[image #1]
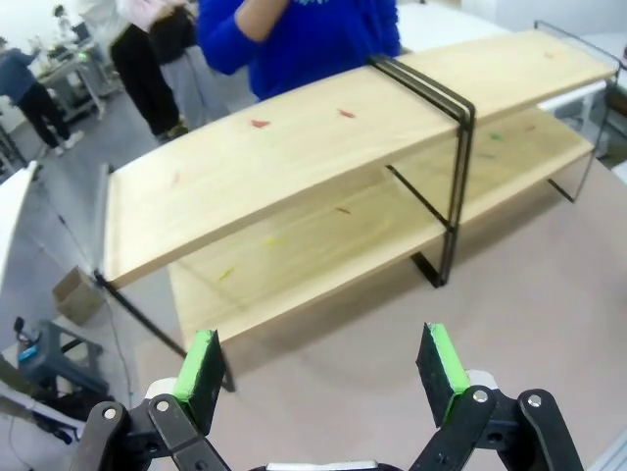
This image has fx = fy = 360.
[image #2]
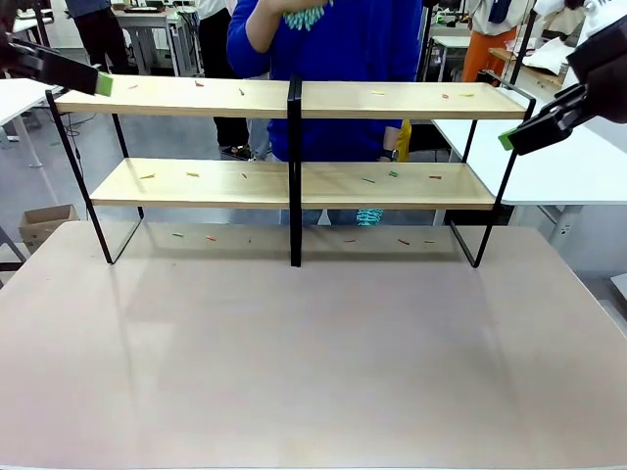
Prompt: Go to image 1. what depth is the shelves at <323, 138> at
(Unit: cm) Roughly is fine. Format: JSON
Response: {"value_cm": 37}

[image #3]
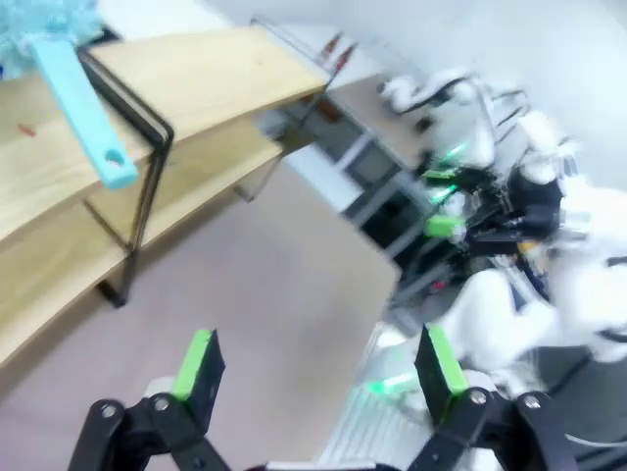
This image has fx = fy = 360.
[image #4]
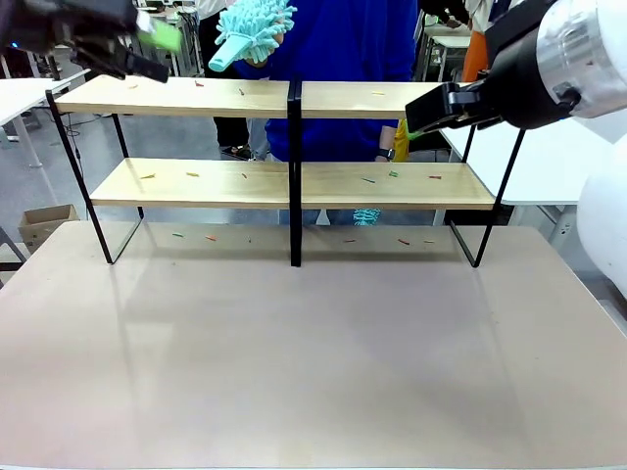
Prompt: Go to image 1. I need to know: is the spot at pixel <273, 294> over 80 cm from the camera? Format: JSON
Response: {"value": false}

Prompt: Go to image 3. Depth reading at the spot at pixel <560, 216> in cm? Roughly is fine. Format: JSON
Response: {"value_cm": 36}

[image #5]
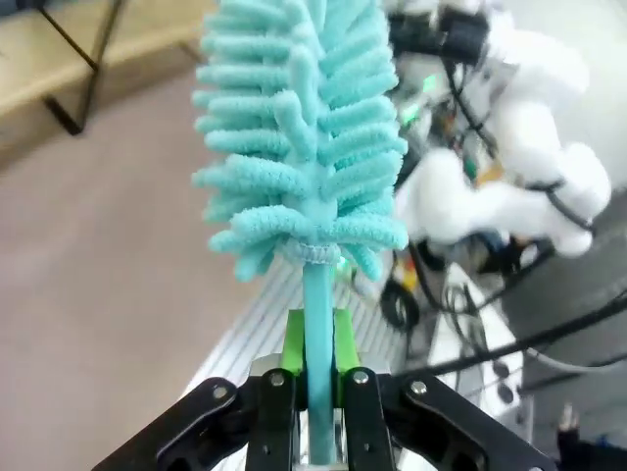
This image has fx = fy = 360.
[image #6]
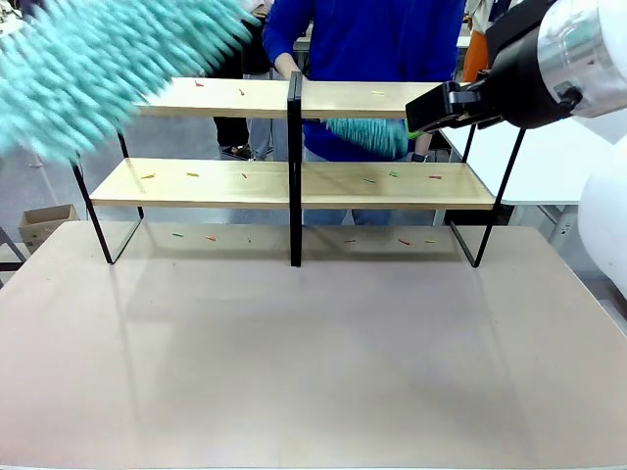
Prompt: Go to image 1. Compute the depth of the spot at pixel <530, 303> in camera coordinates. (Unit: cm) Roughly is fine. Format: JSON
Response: {"value_cm": 55}

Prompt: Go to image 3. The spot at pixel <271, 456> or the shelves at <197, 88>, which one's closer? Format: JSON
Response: {"value": "shelves at <197, 88>"}

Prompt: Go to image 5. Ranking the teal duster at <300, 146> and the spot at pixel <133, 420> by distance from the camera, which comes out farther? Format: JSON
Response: {"value": "spot at pixel <133, 420>"}

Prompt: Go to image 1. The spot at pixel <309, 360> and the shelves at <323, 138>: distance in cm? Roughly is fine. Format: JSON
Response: {"value_cm": 37}

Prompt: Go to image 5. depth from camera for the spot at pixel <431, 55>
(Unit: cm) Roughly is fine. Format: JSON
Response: {"value_cm": 41}

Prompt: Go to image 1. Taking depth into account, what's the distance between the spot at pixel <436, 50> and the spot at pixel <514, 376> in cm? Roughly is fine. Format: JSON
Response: {"value_cm": 52}

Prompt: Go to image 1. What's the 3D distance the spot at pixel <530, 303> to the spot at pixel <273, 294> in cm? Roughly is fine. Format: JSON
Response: {"value_cm": 45}

